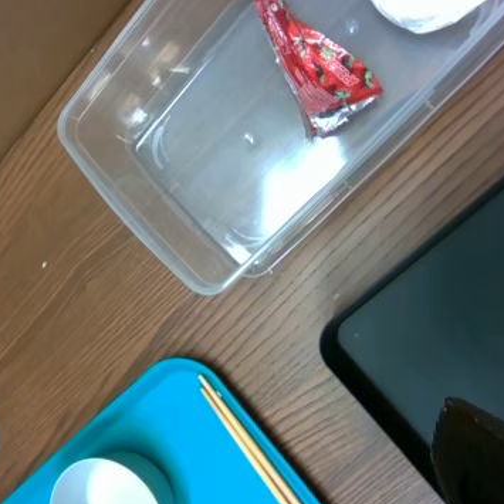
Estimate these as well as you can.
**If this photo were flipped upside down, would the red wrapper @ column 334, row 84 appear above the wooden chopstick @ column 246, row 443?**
no

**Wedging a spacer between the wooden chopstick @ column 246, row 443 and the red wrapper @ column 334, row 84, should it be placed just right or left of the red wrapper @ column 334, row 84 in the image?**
left

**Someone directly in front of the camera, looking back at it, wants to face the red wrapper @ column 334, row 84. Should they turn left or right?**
left

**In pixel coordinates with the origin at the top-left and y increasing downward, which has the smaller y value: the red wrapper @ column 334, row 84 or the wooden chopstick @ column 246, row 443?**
the red wrapper

